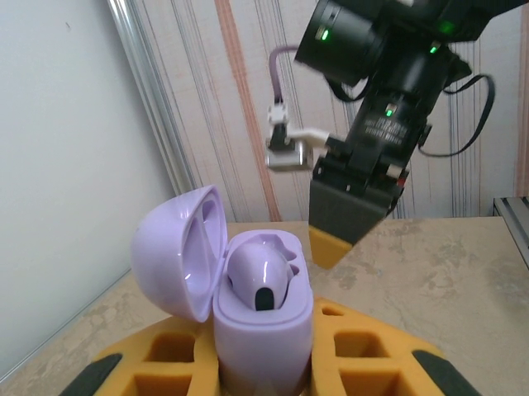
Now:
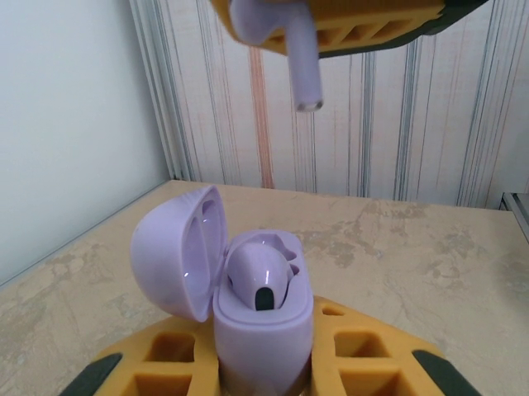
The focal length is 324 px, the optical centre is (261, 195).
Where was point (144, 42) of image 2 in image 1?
[149, 106]
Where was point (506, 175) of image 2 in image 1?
[492, 182]
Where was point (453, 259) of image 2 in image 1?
[447, 269]
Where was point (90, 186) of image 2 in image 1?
[115, 240]
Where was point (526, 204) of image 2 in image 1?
[514, 207]
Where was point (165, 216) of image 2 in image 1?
on the gripper
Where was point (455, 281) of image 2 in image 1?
[449, 290]
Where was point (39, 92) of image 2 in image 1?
[65, 165]
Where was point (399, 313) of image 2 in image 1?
[399, 325]
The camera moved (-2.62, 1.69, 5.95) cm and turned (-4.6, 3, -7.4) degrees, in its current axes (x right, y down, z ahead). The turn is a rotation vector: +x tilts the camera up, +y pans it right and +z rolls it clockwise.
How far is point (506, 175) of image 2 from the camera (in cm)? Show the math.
Same point in image 1: (492, 182)
Lens distortion: small
Without the rotation = (492, 182) rotated by (4.6, -3, 7.4) degrees = (469, 185)
Disparity in x = 469 - 506 = -37 px
Pixels from centre = 469 - 261 = 208 px
Depth = (focal length * move right - pixels from centre * move ahead) / disparity = (324 * (-2.62) - 208 * 5.95) / (-37) = (-848.88 - 1237.6) / (-37) = -2086.48 / (-37) = 56.4 cm
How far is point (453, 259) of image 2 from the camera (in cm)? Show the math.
Same point in image 1: (447, 269)
Lens distortion: small
Without the rotation = (447, 269) rotated by (4.6, -3, 7.4) degrees = (413, 262)
Disparity in x = 413 - 453 = -40 px
Pixels from centre = 413 - 261 = 152 px
Depth = (focal length * move right - pixels from centre * move ahead) / disparity = (324 * (-2.62) - 152 * 5.95) / (-40) = (-848.88 - 904.4) / (-40) = -1753.28 / (-40) = 43.8 cm
